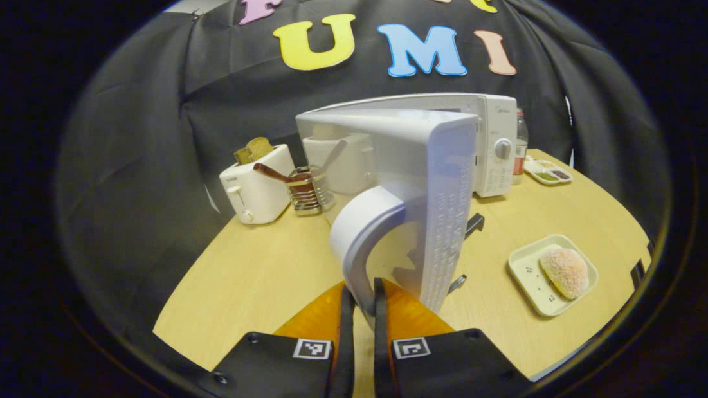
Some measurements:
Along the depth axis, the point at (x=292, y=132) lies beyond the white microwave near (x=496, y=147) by 43.0 cm.
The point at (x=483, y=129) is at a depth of 31.8 cm.
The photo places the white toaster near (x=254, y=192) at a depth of 44.5 cm.
